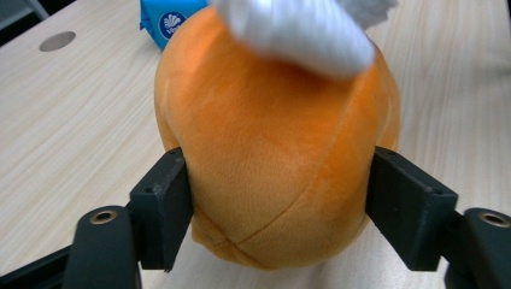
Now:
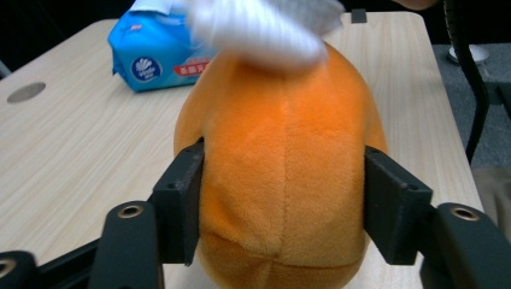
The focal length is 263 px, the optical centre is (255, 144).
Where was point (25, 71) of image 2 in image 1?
[58, 17]
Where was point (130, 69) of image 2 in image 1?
[158, 25]
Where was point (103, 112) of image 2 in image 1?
[128, 69]
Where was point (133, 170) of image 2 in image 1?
[153, 134]
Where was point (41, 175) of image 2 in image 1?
[66, 128]
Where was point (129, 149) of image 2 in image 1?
[151, 112]
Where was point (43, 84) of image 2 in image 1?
[74, 34]
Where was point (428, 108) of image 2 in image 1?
[491, 102]
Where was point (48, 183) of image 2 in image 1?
[72, 138]
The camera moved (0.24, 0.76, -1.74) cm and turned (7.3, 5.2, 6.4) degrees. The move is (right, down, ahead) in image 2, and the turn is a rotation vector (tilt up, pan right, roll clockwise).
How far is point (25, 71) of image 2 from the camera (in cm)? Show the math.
Match in image 1: (58, 17)
Lens distortion: small
With the camera's turn undone = (58, 17) rotated by (-7.3, -5.2, -6.4) degrees = (17, 72)
Shift in x = 17 − 25 = -8 px, too small to triangulate
Estimated depth ≈ 41.6 cm
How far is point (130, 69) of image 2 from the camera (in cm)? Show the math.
Match in image 1: (158, 25)
Lens distortion: small
With the camera's turn undone = (158, 25) rotated by (-7.3, -5.2, -6.4) degrees = (124, 72)
Shift in x = 124 − 130 = -6 px, too small to triangulate
Estimated depth ≈ 29.4 cm
